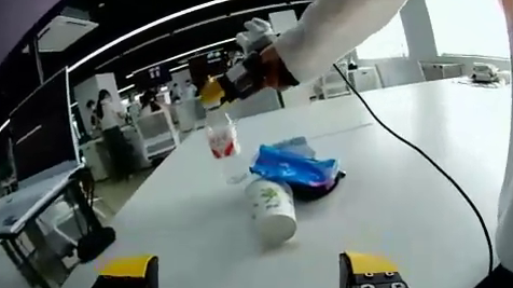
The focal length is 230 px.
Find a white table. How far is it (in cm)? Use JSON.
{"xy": [404, 191], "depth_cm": 29.9}
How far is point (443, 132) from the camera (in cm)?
43.3
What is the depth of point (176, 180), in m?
0.60
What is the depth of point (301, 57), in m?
0.34
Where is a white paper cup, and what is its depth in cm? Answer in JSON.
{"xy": [272, 210], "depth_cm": 27.3}
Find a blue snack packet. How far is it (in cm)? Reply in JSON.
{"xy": [294, 167], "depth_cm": 35.8}
